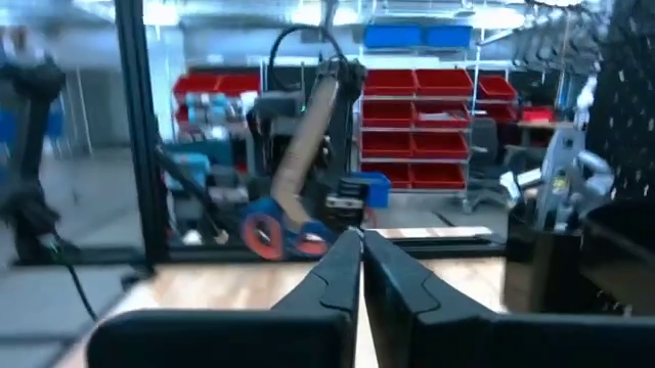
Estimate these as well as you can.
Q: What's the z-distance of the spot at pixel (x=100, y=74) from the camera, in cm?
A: 411.7 cm
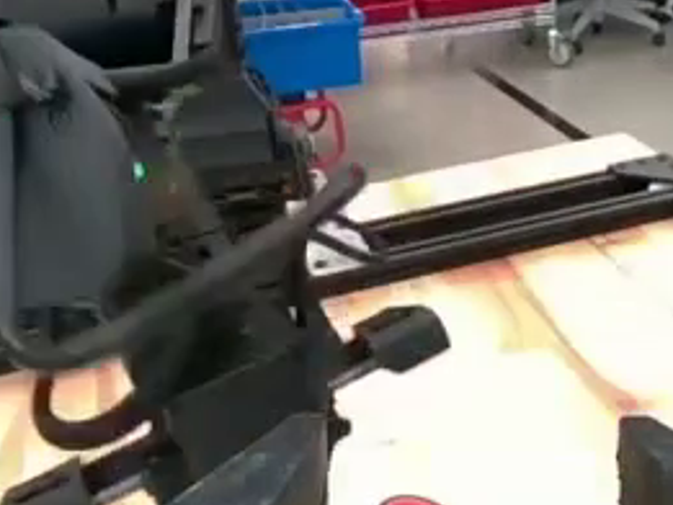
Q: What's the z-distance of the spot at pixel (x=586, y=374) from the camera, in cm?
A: 52.0 cm
